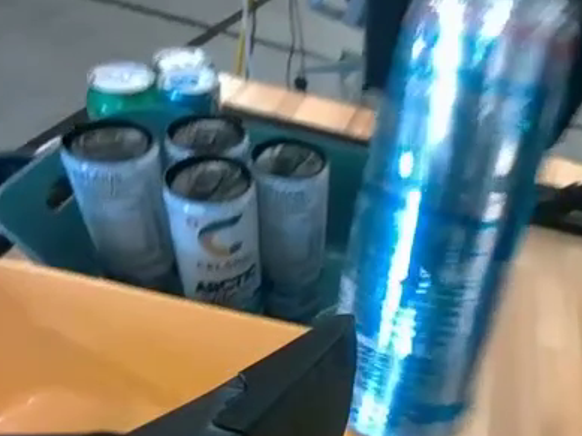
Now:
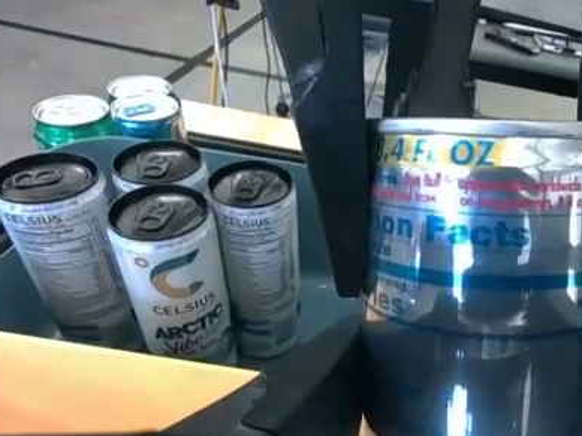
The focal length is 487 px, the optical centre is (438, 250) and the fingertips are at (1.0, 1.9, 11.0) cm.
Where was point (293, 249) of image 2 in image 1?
[322, 221]
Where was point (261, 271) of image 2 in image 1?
[291, 239]
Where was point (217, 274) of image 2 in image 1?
[254, 238]
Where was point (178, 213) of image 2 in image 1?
[226, 180]
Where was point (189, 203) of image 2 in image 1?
[236, 171]
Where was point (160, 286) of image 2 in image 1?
[206, 245]
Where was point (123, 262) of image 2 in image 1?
[174, 221]
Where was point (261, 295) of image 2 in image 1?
[289, 261]
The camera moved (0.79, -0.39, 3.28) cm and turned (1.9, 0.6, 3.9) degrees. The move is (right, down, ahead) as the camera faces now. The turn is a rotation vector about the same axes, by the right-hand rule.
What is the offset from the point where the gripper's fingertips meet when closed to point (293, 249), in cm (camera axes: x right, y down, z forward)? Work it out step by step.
Same point in image 1: (322, 221)
Lens distortion: small
Corrected for the turn = (322, 221) rotated by (-1.9, -0.6, -3.9) degrees = (316, 245)
Shift in x = 316 - 293 = 23 px
Pixels from centre = 316 - 438 = -122 px
Depth = (focal length * move right - pixels from centre * move ahead) / shift = (487 * 0.79 - (-122) * 3.28) / 23 = (384.73 - (-400.16)) / 23 = 784.89 / 23 = 34.1 cm
Right of the camera = (x - centre x) * depth / focal length = (293 - 438) * 34.1 / 487 = -10.2 cm
Down from the camera = (y - centre y) * depth / focal length = (249 - 250) * 34.1 / 487 = -0.1 cm
Offset = (right, down, depth) - fingertips = (-10.2, -0.1, 34.1) - (1.0, 1.9, 11.0) = (-11.2, -2.0, 23.1) cm
Is that point where the fingertips would close? no
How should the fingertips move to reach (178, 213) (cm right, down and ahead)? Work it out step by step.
Same point in image 1: (226, 180)
Lens distortion: small
Corrected for the turn = (226, 180) rotated by (-1.9, -0.6, -3.9) degrees = (217, 211)
Shift in x = 217 - 178 = 39 px
Pixels from centre = 217 - 438 = -221 px
Depth = (focal length * move right - pixels from centre * move ahead) / shift = (487 * 0.79 - (-221) * 3.28) / 39 = (384.73 - (-724.88)) / 39 = 1109.61 / 39 = 28.5 cm
Right of the camera = (x - centre x) * depth / focal length = (178 - 438) * 28.5 / 487 = -15.2 cm
Down from the camera = (y - centre y) * depth / focal length = (213 - 250) * 28.5 / 487 = -2.2 cm
Offset = (right, down, depth) - fingertips = (-15.2, -2.2, 28.5) - (1.0, 1.9, 11.0) = (-16.2, -4.1, 17.5) cm
Is that point where the fingertips would close? no
